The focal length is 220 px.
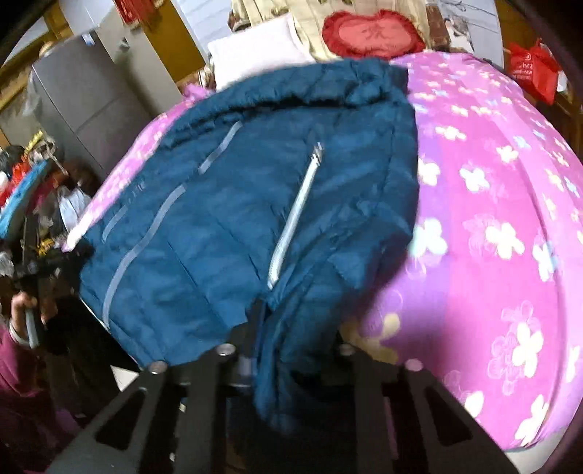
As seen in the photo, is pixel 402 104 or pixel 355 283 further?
pixel 402 104

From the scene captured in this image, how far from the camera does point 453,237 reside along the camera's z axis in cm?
13.6

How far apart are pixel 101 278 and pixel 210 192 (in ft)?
0.573

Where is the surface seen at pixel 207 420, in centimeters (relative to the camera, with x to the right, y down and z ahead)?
(-2.0, 4.6, 4.4)

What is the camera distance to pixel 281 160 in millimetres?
220

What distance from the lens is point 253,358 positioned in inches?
3.04

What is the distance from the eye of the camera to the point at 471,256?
0.123 m

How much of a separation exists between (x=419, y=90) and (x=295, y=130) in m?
0.310

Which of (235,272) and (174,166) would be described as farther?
(174,166)

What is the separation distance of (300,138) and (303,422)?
0.847 feet

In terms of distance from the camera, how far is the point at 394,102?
216 millimetres

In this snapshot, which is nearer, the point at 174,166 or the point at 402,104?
the point at 402,104

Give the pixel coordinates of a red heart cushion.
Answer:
(371, 35)

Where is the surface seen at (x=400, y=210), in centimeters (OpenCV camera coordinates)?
(7.9, -2.5, 13.1)

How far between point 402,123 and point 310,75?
199 mm

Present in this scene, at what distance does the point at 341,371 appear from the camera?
2.87 inches

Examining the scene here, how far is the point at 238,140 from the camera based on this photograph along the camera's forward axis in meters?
0.284

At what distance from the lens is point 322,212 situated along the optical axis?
150 millimetres
